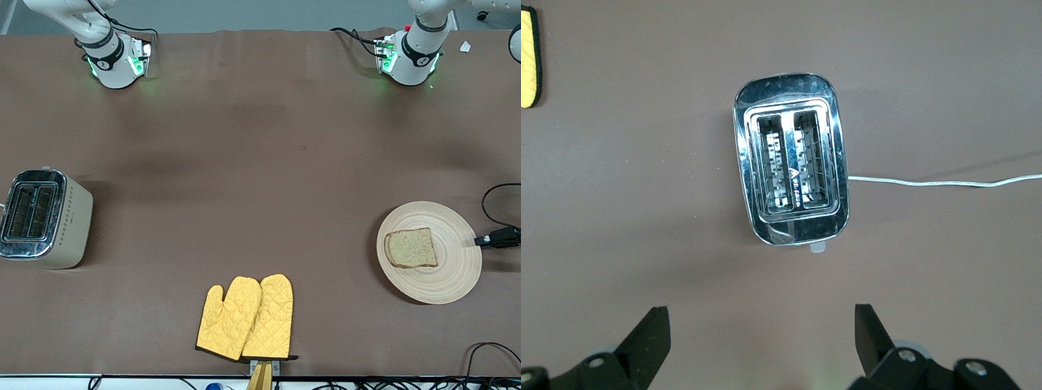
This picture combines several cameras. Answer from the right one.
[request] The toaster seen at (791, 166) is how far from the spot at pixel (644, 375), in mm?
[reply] Around 354 mm.
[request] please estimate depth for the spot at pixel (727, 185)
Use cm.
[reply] Around 63.3 cm.
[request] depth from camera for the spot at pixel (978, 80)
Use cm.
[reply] Around 61.5 cm.
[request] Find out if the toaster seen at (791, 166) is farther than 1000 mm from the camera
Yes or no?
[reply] No.
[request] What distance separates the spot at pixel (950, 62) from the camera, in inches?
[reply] Around 24.0 in.
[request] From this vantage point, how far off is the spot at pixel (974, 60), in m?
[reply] Around 0.609 m.
